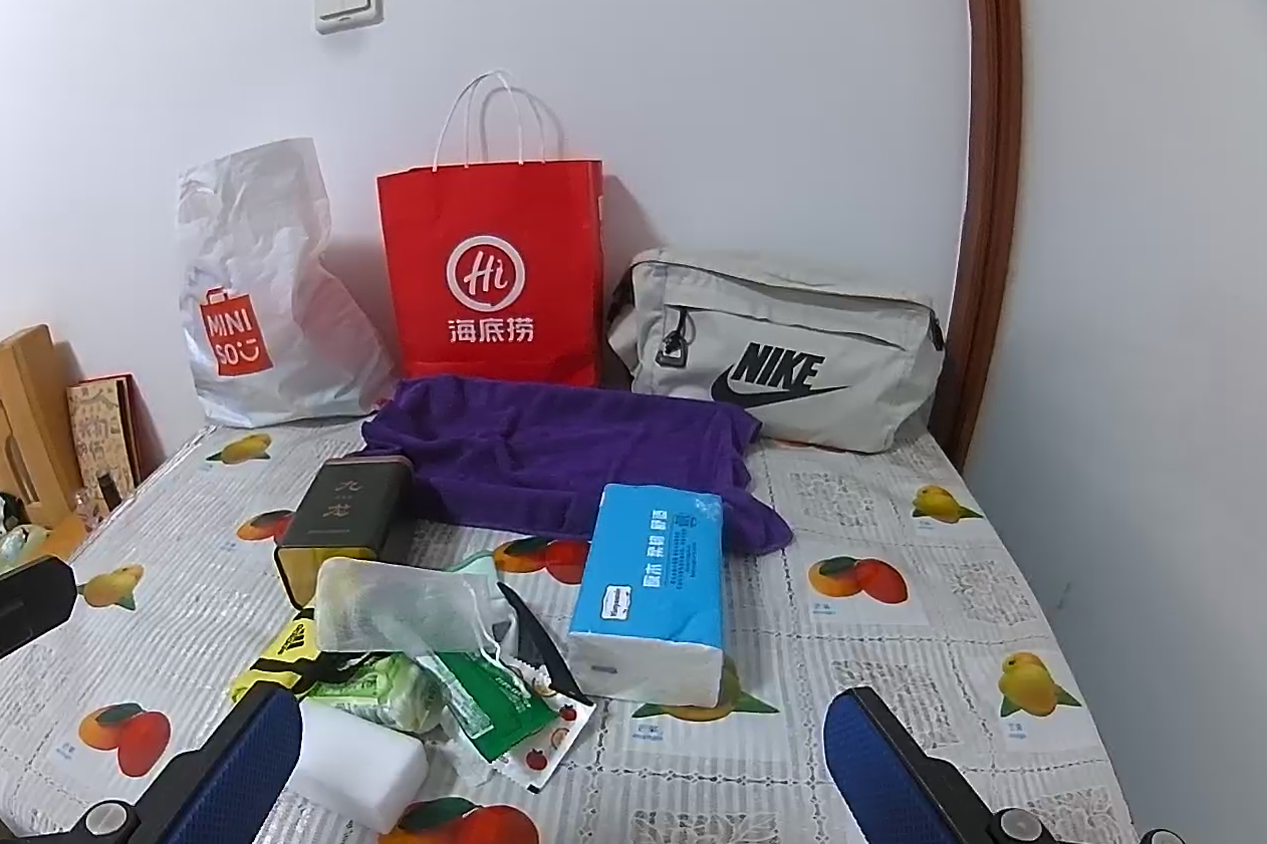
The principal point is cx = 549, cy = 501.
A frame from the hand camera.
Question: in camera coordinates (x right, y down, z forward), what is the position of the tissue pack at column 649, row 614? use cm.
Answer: (4.8, 5.8, 34.4)

